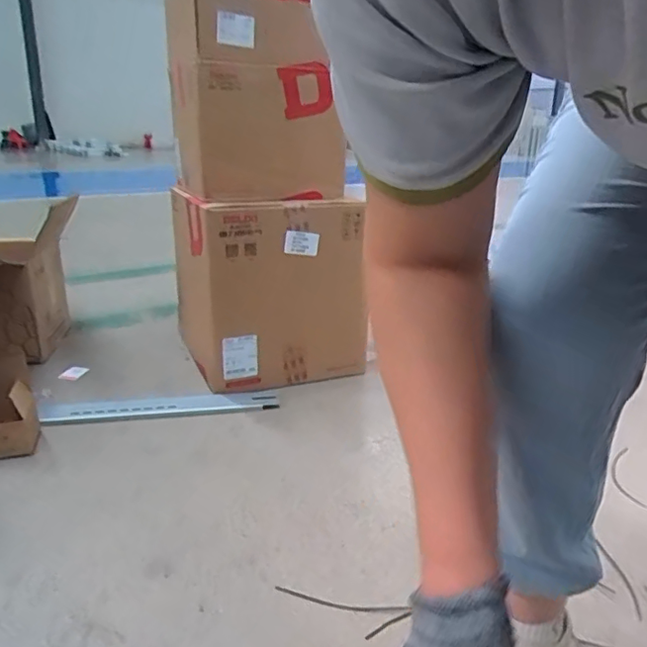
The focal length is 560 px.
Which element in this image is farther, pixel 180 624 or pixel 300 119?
pixel 300 119

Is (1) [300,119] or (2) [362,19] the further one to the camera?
(1) [300,119]

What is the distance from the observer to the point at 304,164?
128.7cm

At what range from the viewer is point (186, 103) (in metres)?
1.26

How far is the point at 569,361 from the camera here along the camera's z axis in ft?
1.32

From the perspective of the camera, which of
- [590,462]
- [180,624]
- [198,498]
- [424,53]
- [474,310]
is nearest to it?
[424,53]

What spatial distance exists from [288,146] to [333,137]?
0.14 m

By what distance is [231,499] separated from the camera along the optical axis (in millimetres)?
926

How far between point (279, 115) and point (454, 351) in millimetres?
1010

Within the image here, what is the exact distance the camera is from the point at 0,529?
0.86 meters

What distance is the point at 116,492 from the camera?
37.95 inches

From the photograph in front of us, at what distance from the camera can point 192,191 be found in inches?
51.36

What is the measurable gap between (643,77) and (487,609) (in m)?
0.27

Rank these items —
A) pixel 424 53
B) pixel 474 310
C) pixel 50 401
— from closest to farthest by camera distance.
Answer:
1. pixel 424 53
2. pixel 474 310
3. pixel 50 401

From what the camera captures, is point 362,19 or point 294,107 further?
point 294,107

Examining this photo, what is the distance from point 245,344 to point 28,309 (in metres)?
0.58

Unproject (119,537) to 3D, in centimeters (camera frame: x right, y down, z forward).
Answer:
(-31.3, 32.8, 85.7)

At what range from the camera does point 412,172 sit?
29.5 cm

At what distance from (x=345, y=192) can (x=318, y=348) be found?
0.40 metres

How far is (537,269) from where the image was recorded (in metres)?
0.41

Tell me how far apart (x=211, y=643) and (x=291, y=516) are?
0.834 ft

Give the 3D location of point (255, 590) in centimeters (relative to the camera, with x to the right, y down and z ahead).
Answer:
(-9.1, 35.7, 75.0)

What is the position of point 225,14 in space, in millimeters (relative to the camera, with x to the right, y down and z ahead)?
(-204, -642, 1163)
